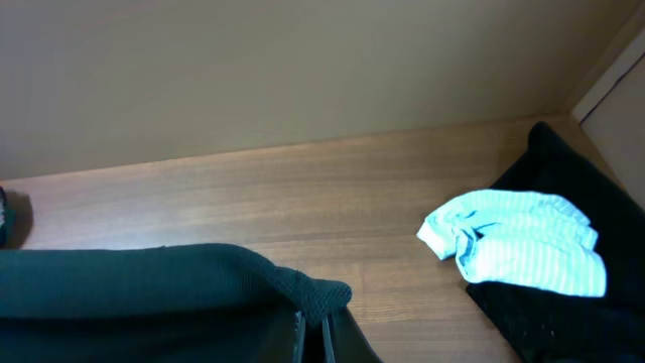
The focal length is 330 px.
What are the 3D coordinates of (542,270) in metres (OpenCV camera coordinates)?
(0.306, 0.123, 0.443)

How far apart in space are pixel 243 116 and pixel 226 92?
67 mm

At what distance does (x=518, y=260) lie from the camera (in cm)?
45.8

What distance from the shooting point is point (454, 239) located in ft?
1.731

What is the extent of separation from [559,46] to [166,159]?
2.654ft

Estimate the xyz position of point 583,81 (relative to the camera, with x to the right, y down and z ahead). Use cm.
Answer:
(50.7, -19.1, 62.2)

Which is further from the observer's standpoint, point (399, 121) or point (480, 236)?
point (399, 121)

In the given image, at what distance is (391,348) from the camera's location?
0.484 metres

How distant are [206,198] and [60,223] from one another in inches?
12.51

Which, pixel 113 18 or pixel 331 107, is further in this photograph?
pixel 331 107

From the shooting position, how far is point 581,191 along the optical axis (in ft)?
1.767

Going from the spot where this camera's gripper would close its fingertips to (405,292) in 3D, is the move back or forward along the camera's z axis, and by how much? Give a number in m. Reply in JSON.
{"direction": "forward", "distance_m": 0.432}

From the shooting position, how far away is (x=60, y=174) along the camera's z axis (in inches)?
30.06

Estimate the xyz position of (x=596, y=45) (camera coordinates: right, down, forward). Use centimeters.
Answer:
(47.8, -23.2, 55.8)

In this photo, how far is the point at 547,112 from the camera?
0.692 metres

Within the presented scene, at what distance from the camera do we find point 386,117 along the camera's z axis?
26.69 inches

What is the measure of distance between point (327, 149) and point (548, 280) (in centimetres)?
45.0

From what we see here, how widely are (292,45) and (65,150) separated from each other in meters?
0.560

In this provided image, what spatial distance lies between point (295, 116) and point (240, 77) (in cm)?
13.7

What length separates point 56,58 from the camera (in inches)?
20.35

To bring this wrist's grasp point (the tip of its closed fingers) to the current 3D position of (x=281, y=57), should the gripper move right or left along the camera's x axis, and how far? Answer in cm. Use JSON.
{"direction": "left", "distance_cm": 6.2}

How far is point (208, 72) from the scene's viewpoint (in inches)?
21.88

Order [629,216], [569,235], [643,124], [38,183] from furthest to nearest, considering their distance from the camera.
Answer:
[38,183] → [643,124] → [629,216] → [569,235]

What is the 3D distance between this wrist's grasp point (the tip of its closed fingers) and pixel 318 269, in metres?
0.484

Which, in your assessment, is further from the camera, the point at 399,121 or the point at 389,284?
the point at 399,121

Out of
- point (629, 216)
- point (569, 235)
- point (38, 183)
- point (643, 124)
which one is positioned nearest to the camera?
point (569, 235)

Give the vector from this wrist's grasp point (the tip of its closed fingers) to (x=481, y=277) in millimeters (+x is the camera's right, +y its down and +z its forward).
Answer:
(234, 105, 374)
